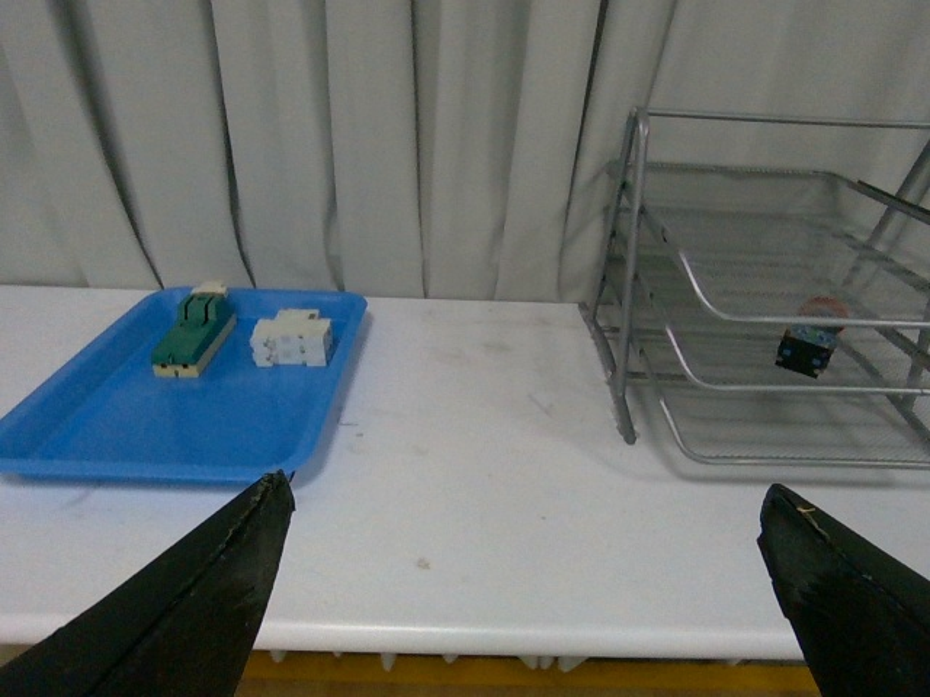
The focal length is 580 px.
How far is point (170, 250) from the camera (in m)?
0.716
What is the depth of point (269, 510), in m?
0.090
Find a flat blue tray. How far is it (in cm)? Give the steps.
Pixel: (131, 423)
Edges: (43, 382), (341, 389)
Size in the image = √((341 − 43)² + (389 − 382)²) = 298 px
Physical size ≈ 27.3 cm
Depth = focal length × physical size / size in the image = 580 × 27.3 / 298 = 53.1 cm
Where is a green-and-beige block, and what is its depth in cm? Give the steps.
Pixel: (191, 336)
Edges: (175, 322), (217, 350)
Size in the image = √((217 − 175)² + (350 − 322)²) = 50 px
Physical size ≈ 5.6 cm
Depth = focal length × physical size / size in the image = 580 × 5.6 / 50 = 65.0 cm
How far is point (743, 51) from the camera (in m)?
0.576
